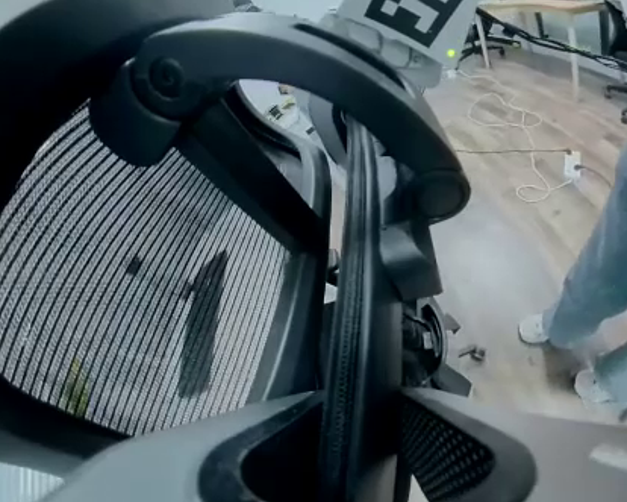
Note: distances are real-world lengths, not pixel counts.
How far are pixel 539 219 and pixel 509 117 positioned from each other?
104.5 centimetres

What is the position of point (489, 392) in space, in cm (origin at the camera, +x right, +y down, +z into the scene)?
(66.7, 53.4, 61.1)

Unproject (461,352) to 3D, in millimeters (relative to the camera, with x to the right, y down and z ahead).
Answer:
(612, 419, 768)

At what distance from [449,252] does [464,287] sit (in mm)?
222

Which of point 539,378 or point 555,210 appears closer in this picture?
point 539,378

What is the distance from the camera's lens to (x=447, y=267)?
102.1cm

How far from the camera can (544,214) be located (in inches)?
31.39

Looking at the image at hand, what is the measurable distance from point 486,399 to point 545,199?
3.435 ft

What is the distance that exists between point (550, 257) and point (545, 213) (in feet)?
0.862

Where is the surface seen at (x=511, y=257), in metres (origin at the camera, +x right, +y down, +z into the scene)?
(0.909, 0.002, 0.827)

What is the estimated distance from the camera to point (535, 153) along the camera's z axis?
980 mm

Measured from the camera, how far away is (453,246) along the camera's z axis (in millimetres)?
1060

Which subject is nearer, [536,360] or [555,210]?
[536,360]

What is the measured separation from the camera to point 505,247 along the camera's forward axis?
2.849 feet

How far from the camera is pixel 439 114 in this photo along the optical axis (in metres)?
1.784

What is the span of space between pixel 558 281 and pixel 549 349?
30.5 cm

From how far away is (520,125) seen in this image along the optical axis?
1.157m

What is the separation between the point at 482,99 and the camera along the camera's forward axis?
1.546 metres

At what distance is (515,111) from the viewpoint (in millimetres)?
1242

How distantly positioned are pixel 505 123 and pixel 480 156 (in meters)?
0.439
